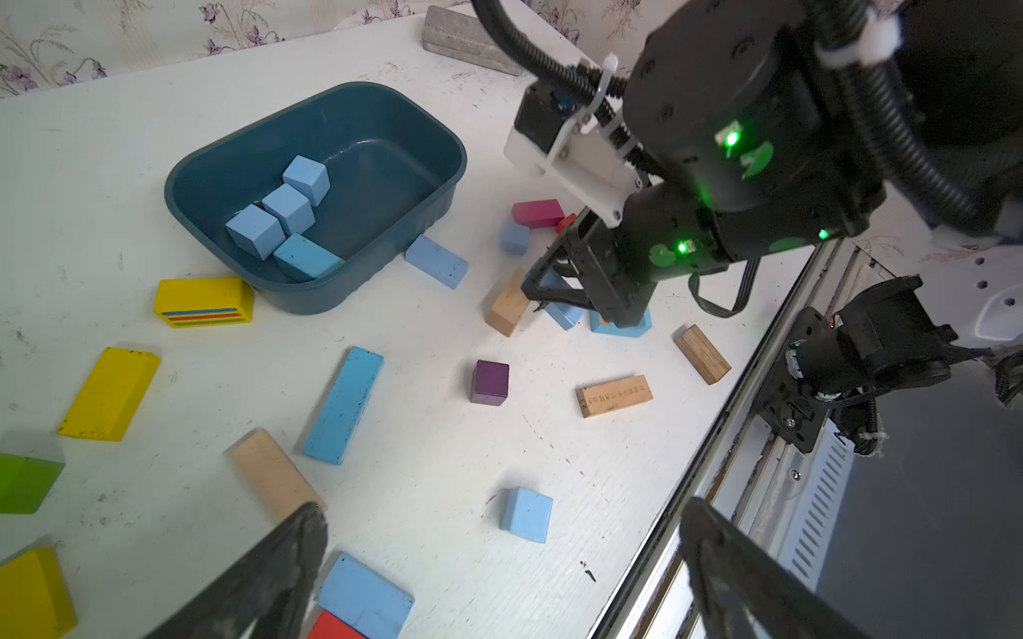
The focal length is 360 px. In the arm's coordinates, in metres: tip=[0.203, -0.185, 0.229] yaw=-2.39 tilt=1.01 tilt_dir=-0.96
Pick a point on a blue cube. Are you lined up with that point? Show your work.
Blue cube: at (525, 513)
Where the gripper would land if it went straight down: (445, 530)
Error right in the picture ≈ 0.057 m
Error up in the picture ≈ 0.010 m
Picture right, in the arm's axes = (cos(yaw), sin(yaw)) = (cos(-2.39), sin(-2.39)) = (-0.731, -0.683)
Picture up, in the arm's axes = (-sin(yaw), cos(yaw)) = (0.683, -0.731)
Move = error right * picture right + error up * picture up = 0.057 * (-0.731, -0.683) + 0.010 * (0.683, -0.731) = (-0.035, -0.046) m
Target = tip + move = (0.203, -0.185) + (-0.035, -0.046) = (0.168, -0.231) m
Length of the move = sqrt((-0.035)^2 + (-0.046)^2) = 0.058 m
Lined up (within 0.02 m)? 0.058 >= 0.02, so no
